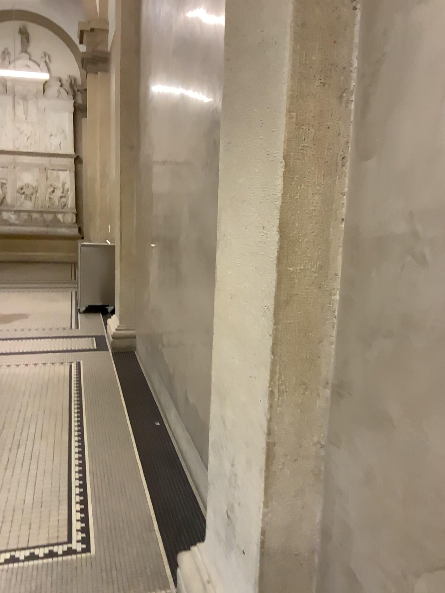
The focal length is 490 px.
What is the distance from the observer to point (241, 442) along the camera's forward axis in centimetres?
146

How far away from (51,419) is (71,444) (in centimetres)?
45

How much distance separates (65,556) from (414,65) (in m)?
2.26

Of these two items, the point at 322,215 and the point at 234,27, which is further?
the point at 234,27

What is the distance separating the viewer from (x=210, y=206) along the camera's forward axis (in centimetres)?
237

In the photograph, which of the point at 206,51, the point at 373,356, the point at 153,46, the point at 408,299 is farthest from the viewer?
the point at 153,46

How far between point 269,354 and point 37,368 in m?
3.85

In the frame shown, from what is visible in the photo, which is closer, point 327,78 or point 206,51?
point 327,78

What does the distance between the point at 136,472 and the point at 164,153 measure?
2.21m

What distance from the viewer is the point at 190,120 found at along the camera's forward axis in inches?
109

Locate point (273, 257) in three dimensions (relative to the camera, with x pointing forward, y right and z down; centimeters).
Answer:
(121, 12, -9)

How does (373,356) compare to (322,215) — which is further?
(322,215)

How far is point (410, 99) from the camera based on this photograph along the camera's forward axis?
977 millimetres

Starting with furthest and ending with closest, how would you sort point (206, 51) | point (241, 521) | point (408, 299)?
point (206, 51), point (241, 521), point (408, 299)

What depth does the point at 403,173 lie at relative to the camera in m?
1.00

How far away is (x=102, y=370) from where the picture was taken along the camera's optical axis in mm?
4652

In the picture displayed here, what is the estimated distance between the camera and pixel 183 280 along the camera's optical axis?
298 cm

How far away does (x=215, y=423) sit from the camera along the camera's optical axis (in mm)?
1696

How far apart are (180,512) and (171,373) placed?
3.57 ft

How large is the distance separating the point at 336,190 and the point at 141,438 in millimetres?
2558

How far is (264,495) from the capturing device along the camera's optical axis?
4.28 feet

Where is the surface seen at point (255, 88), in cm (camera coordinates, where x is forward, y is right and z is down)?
(132, 8, -55)

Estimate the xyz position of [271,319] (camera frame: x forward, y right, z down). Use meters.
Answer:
(1.24, 0.12, 0.06)
